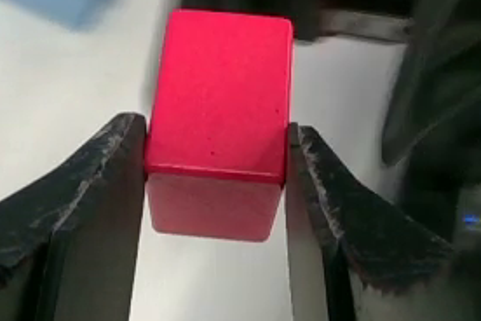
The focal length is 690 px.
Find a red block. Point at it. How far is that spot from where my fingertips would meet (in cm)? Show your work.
Where the fingertips would meet: pixel (214, 137), depth ≈ 14.9 cm
Red block: pixel (216, 149), depth ≈ 14.2 cm
Forward = object depth − fingertip depth = 14.2 − 14.9 = -0.7 cm
Right of the fingertips ≈ 0.1 cm
Down from the fingertips ≈ 0.2 cm
Total distance = √(forward² + right² + down²) = √((-0.7)² + 0.1² + 0.2²) = 0.7 cm
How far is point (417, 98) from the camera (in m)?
0.233
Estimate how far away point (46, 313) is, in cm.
7.6
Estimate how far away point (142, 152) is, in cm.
14.0
